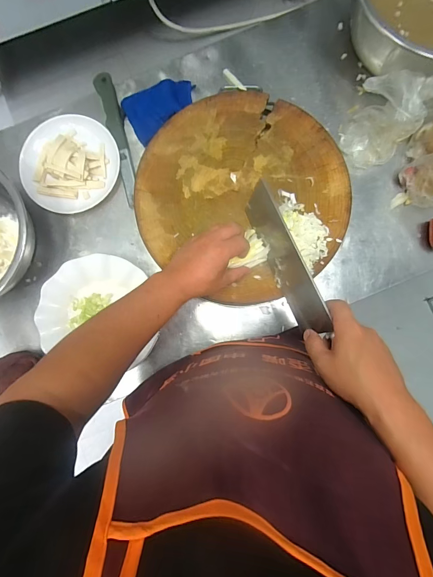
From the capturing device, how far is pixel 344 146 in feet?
2.021

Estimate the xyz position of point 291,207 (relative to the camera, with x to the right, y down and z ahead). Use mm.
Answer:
(125, -137, 535)

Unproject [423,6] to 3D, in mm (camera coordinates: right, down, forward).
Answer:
(371, -508, 563)

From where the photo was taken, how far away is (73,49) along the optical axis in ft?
4.897

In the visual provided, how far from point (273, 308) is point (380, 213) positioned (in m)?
0.278

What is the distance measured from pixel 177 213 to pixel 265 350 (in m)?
0.270

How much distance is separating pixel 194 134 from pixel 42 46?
144.8cm

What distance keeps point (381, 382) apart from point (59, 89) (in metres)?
1.928

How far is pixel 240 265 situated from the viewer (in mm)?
513

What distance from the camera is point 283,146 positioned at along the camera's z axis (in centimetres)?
54.6

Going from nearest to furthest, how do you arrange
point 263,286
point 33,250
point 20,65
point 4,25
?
point 263,286 < point 33,250 < point 4,25 < point 20,65

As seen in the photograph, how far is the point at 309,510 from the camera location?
0.228m

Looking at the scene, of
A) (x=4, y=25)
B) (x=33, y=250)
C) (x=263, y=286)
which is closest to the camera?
(x=263, y=286)

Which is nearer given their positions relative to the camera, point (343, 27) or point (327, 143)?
point (327, 143)

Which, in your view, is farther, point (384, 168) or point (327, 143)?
point (384, 168)

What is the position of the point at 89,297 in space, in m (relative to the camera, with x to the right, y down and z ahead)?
(-0.240, 0.015, 0.599)

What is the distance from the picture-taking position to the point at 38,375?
0.326 meters

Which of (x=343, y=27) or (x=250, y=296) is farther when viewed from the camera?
(x=343, y=27)

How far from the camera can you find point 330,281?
609 millimetres

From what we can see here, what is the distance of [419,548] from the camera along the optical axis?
0.219 m

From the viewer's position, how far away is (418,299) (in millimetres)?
1428

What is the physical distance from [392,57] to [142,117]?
486 mm

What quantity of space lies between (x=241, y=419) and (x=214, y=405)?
0.103 ft
